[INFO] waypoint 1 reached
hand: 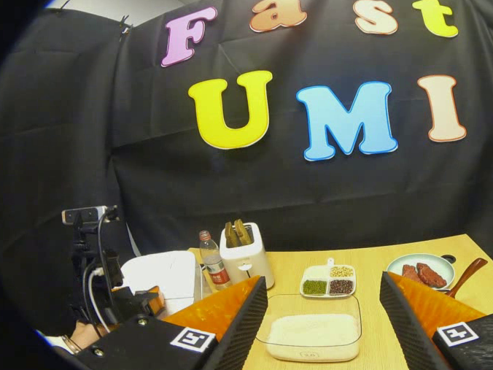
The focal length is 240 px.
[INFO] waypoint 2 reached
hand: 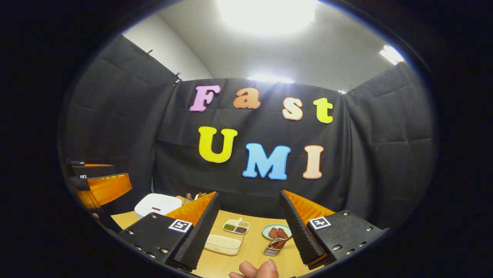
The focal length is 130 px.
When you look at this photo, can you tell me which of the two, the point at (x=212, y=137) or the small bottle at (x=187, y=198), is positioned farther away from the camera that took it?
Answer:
Farther: the point at (x=212, y=137)
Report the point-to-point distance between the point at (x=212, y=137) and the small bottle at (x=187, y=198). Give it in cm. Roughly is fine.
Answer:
Roughly 59cm in a straight line.
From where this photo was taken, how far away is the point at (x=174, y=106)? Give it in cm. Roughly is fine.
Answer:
Maybe 110cm.
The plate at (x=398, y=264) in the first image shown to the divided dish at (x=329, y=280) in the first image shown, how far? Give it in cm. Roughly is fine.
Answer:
Looks like 22cm.
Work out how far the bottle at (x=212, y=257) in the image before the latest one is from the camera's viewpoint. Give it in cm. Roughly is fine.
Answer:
Estimated at 64cm.
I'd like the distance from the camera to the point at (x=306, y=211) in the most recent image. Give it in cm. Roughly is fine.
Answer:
About 8cm from the camera.
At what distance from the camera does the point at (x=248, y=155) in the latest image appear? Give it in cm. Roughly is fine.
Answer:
Maybe 98cm.
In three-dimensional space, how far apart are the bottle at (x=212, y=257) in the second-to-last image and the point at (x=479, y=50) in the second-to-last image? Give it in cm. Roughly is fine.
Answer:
Just about 142cm.
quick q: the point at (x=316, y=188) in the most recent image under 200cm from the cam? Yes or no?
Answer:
yes
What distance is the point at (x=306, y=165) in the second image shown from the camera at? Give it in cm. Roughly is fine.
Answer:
92cm from the camera.
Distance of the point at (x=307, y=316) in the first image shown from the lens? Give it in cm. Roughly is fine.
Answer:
Around 49cm.
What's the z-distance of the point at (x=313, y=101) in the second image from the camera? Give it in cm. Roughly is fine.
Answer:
About 103cm.
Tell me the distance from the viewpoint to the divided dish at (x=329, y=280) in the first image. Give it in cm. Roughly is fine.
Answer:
60cm.
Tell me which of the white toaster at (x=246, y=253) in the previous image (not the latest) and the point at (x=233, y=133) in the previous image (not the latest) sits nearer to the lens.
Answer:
the white toaster at (x=246, y=253) in the previous image (not the latest)
